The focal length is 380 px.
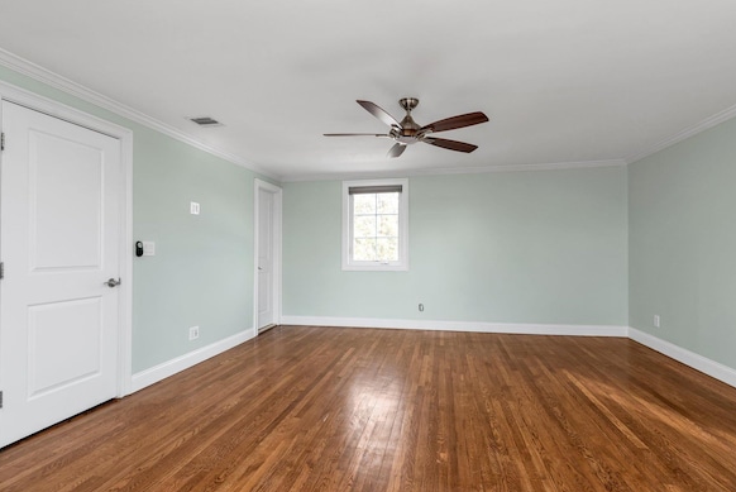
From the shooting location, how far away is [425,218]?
5688 mm

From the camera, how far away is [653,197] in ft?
14.7

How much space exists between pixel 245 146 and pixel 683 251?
4929mm

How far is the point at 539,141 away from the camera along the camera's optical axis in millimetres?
4139

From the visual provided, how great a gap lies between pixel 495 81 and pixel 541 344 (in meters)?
3.49

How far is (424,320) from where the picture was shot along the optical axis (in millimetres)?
5667

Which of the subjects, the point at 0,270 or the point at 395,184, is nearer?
the point at 0,270

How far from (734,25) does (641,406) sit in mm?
2589

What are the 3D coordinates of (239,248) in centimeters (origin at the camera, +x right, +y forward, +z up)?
(-167, 495, -3)

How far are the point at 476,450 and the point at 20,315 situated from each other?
9.83 feet

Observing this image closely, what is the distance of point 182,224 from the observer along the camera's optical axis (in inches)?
153

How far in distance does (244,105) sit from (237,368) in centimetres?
258

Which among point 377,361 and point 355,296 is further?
point 355,296

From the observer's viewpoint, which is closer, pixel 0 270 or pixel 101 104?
pixel 0 270

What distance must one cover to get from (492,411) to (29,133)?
3747 mm

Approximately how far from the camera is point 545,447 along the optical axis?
7.54ft

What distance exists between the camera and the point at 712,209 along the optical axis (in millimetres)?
3494

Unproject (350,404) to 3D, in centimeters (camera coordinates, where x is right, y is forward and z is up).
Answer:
(-13, 297, -124)

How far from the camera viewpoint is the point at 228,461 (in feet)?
7.24

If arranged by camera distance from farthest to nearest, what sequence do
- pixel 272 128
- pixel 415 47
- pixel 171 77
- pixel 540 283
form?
pixel 540 283 → pixel 272 128 → pixel 171 77 → pixel 415 47

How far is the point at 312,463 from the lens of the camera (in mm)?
2159

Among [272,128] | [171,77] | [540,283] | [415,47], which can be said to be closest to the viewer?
[415,47]

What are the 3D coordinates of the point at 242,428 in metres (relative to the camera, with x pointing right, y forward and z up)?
(-0.86, 2.61, -1.25)
